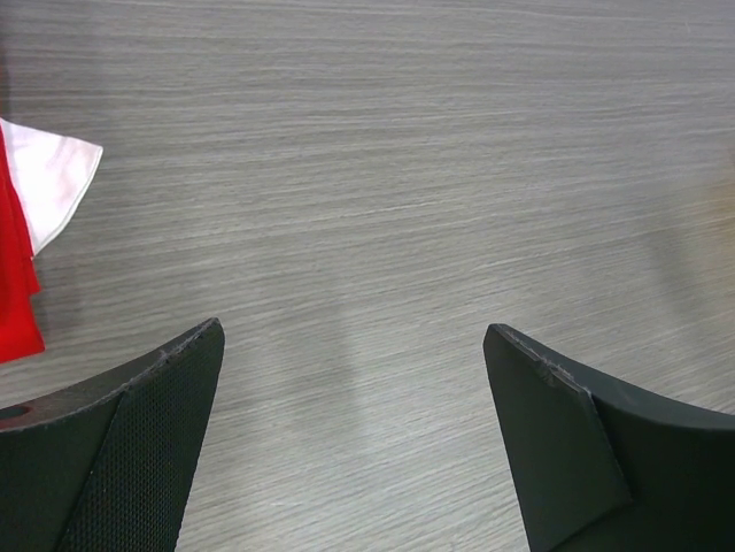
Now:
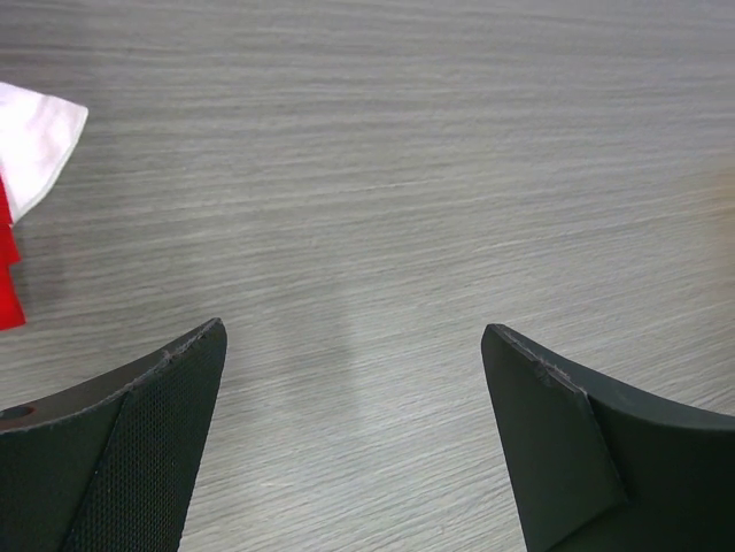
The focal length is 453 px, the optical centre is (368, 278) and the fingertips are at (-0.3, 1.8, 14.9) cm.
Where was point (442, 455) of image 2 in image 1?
[449, 472]
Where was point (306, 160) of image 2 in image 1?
[307, 188]
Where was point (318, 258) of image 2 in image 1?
[321, 280]
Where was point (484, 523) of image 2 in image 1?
[494, 540]
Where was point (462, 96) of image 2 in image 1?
[456, 121]
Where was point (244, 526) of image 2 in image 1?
[254, 546]
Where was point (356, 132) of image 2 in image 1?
[355, 160]
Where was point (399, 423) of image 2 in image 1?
[405, 440]
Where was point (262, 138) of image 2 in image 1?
[265, 168]
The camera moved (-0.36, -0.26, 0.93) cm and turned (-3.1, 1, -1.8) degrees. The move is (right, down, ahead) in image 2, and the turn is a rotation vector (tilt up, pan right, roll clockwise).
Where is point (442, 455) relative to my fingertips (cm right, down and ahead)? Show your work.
In image 1: (449, 472)
Lens distortion: small
Without the rotation = (449, 472) rotated by (3.1, -1, 1.8) degrees = (434, 445)
Disparity in y = 445 - 455 = -10 px
Pixels from centre = 445 - 278 = 167 px
Depth = (focal length * move down - pixels from centre * move ahead) / disparity = (453 * (-0.26) - 167 * 0.93) / (-10) = (-117.78 - 155.31) / (-10) = -273.09 / (-10) = 27.3 cm
Right of the camera = (x - centre x) * depth / focal length = (442 - 368) * 27.3 / 453 = 4.5 cm
Down from the camera = (y - centre y) * depth / focal length = (455 - 278) * 27.3 / 453 = 10.7 cm
From the fingertips = (right, down, depth) - fingertips = (4.5, 10.7, 27.3) - (-0.3, 1.8, 14.9) = (4.8, 8.9, 12.4) cm
Between the fingers? no
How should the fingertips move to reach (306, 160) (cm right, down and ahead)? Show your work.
In image 1: (307, 188)
Lens distortion: small
Without the rotation = (307, 188) rotated by (3.1, -1, 1.8) degrees = (301, 160)
Disparity in x = 301 - 306 = -5 px, too small to triangulate
Depth: about 27.9 cm
Right of the camera = (x - centre x) * depth / focal length = (306 - 368) * 27.9 / 453 = -3.8 cm
Down from the camera = (y - centre y) * depth / focal length = (160 - 278) * 27.9 / 453 = -7.3 cm
From the fingertips = (right, down, depth) - fingertips = (-3.8, -7.3, 27.9) - (-0.3, 1.8, 14.9) = (-3.5, -9.1, 13.0) cm
Between the fingers? no
